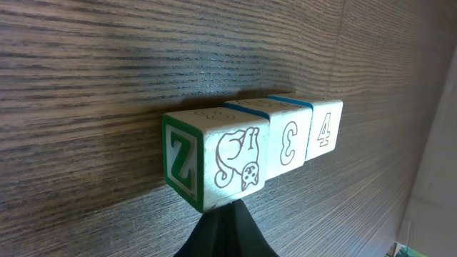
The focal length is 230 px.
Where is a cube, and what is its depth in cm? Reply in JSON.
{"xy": [215, 138], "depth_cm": 7.1}
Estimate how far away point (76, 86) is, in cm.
7.2
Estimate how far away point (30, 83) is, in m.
0.065
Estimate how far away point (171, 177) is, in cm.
9.0
